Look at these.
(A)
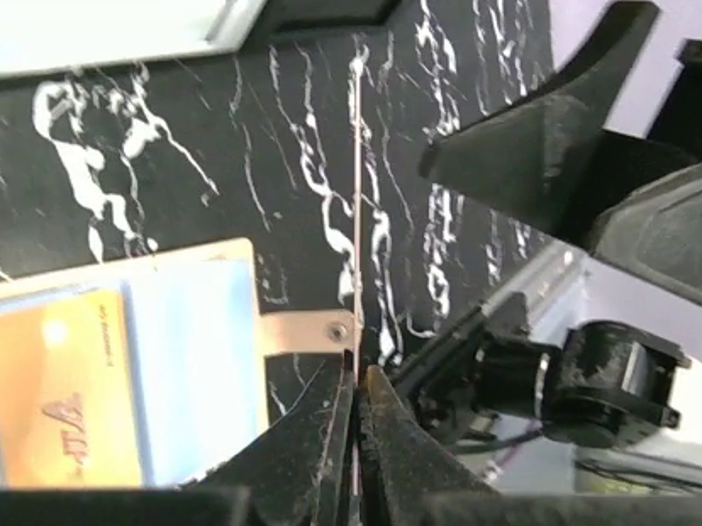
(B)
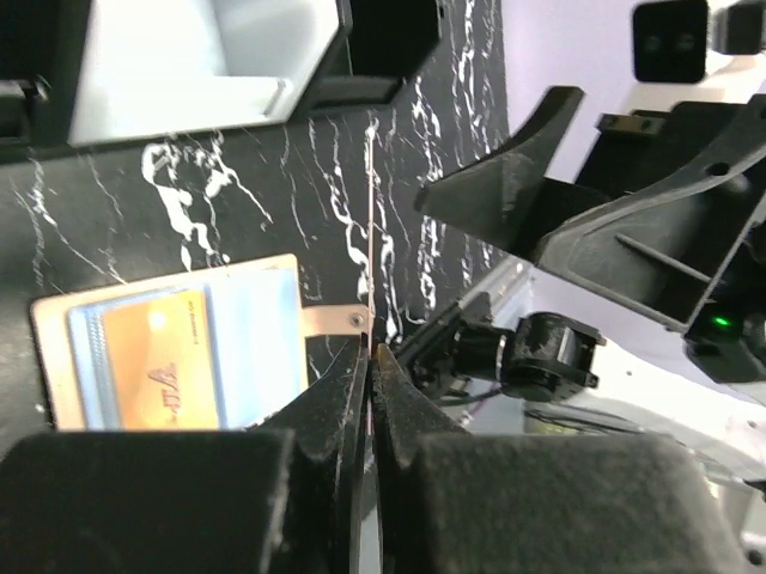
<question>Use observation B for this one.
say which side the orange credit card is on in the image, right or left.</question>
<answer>Left</answer>
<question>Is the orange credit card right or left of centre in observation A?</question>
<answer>Left</answer>
